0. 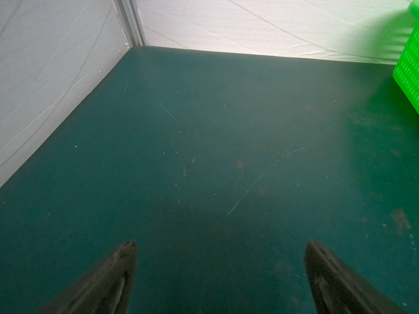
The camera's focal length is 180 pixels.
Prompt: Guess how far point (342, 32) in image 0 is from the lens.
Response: 30.3 cm

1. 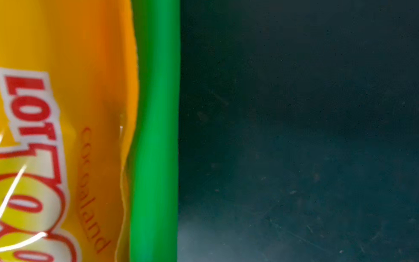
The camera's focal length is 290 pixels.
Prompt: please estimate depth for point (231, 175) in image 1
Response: 18.5 cm

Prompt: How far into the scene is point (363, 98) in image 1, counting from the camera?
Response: 17.6 cm

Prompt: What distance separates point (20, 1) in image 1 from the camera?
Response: 7.5 cm

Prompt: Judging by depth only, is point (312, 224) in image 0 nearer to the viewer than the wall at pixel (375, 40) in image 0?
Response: yes

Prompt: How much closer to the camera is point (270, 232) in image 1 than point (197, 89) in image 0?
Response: 11.5 cm

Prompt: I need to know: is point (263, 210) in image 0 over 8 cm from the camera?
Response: yes

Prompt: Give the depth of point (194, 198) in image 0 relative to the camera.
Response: 18.1 cm

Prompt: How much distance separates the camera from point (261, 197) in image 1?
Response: 18.1 cm

